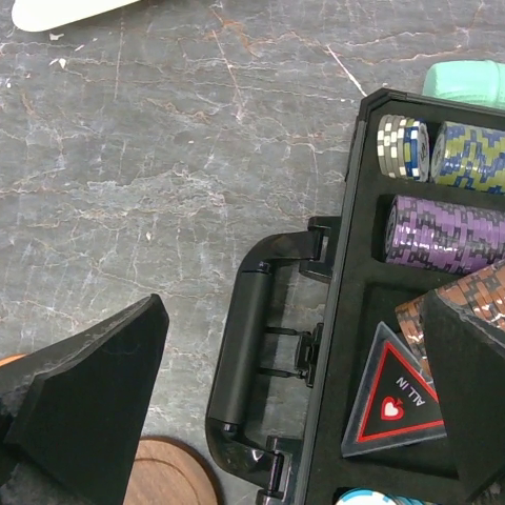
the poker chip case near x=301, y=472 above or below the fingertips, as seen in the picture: Below.
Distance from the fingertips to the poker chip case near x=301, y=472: 4 inches.
